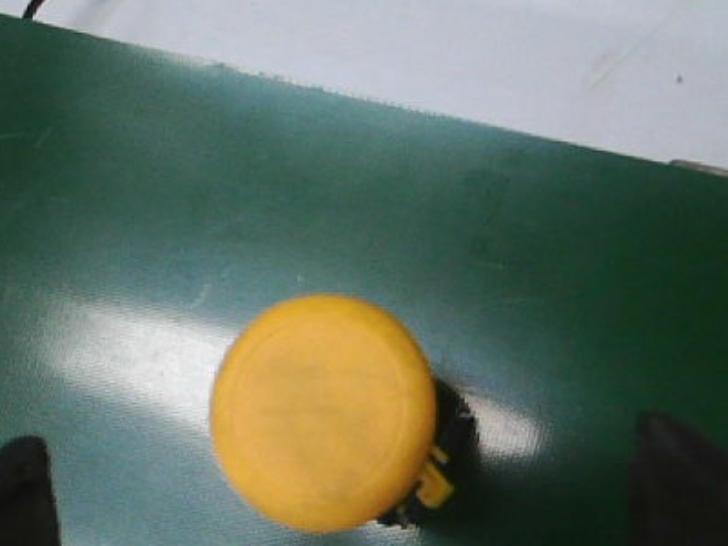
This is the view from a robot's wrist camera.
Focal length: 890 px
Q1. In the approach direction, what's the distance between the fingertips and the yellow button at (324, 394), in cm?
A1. 3.1 cm.

